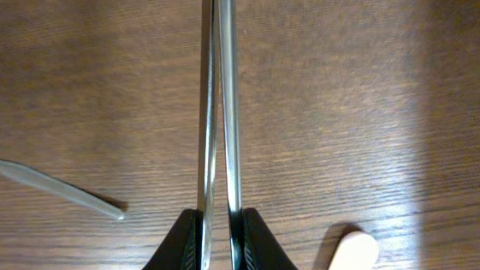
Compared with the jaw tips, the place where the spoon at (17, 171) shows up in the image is higher.
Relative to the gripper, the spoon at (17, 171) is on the left.
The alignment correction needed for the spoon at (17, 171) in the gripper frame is 12.1 cm to the left and 2.5 cm down.
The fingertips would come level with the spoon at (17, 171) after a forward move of 6.3 cm.
